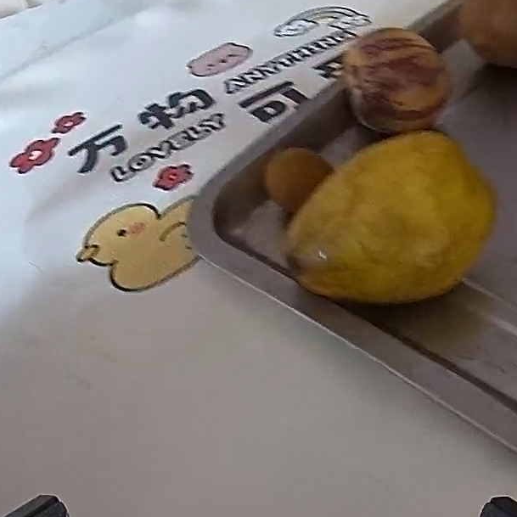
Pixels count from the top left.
To drag the big yellow fruit at (396, 226) away from the brown round fruit at (514, 15), should I pull it leftward in the picture?
yes
If the brown round fruit at (514, 15) were pushed directly toward the centre of the photo, which way would it move in the image, left or right?
left
If only the right half of the picture were kept, would the part of the steel tray at (480, 349) be cropped out?
no
With y measured upward from the image's bottom edge, which of the brown round fruit at (514, 15) or the big yellow fruit at (396, 226) comes first when sorting by y descending?
the brown round fruit
